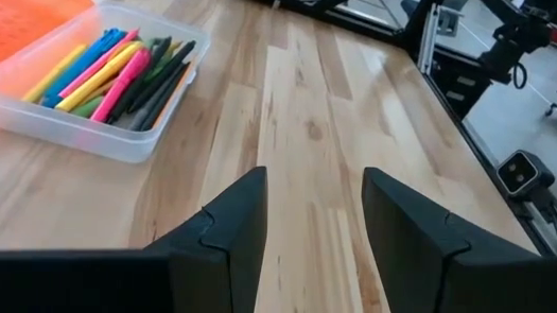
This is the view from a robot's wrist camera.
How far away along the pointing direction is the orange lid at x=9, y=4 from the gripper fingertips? 30.0 cm along the approach axis.
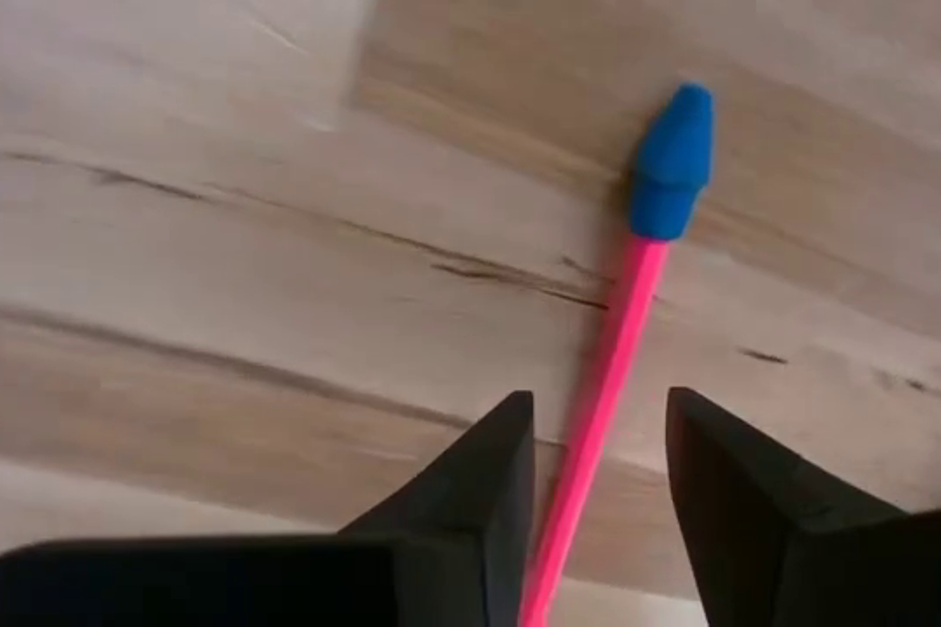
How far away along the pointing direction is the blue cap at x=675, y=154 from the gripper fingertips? 0.6 cm along the approach axis.
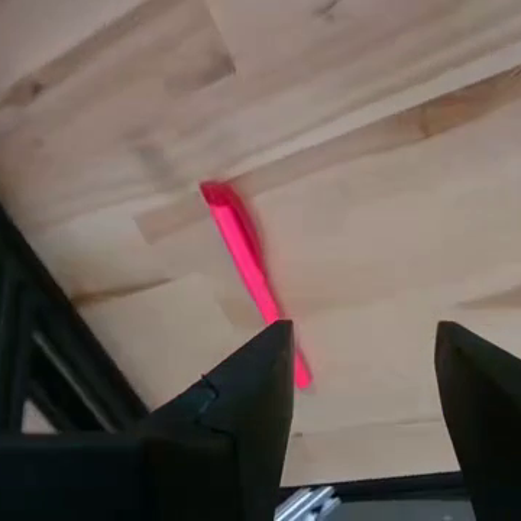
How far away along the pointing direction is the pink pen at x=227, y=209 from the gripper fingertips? 13.8 cm along the approach axis.
